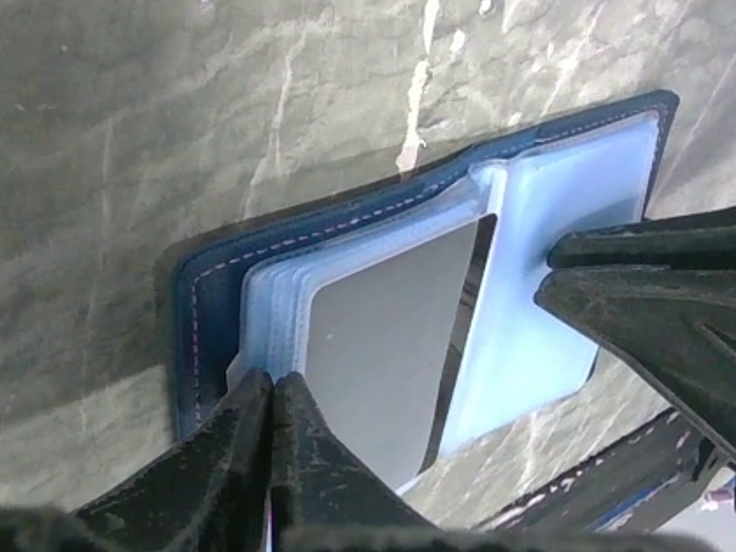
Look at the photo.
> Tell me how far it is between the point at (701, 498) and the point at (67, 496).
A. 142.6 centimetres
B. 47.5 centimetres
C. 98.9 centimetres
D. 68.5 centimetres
B
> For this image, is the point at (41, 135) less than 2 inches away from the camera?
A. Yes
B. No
B
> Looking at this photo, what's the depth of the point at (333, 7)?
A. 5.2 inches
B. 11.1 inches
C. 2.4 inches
A
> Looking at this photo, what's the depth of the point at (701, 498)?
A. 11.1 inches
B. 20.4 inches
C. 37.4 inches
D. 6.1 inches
B
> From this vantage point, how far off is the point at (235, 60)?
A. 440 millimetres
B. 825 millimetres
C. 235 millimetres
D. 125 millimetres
D
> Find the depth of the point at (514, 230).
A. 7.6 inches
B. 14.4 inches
A
